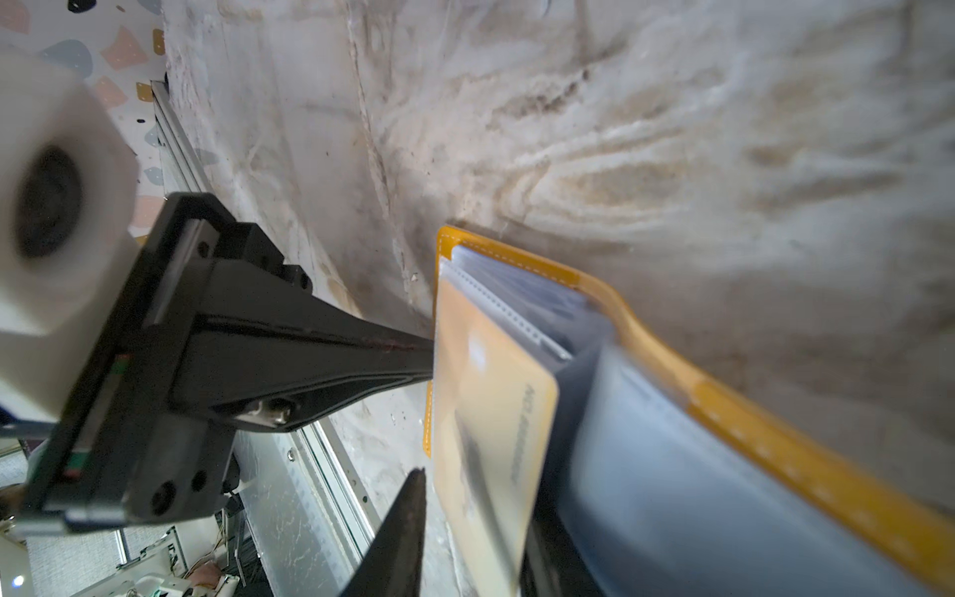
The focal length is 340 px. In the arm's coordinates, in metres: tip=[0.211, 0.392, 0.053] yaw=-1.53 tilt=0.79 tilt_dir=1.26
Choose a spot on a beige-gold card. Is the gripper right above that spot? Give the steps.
Beige-gold card: pixel (472, 452)
Going straight down, the gripper lands at: (471, 481)
Gap right in the image ≈ 0.000 m
Gap up in the image ≈ 0.008 m
Image right, in the arm's axes = (cos(yaw), sin(yaw)) = (cos(-1.53), sin(-1.53)) = (0.041, -0.999)
Image up, in the arm's axes = (-sin(yaw), cos(yaw)) = (0.999, 0.041)
Move = gap right · image right + gap up · image up = 0.000 · (0.041, -0.999) + 0.008 · (0.999, 0.041) = (0.008, 0.000) m
New position = tip + move = (0.211, 0.392) + (0.008, 0.000) = (0.219, 0.392) m
Length of the move = √(0.008² + 0.000²) = 0.008 m
Lined up (within 0.02 m)? 0.008 < 0.02, so yes
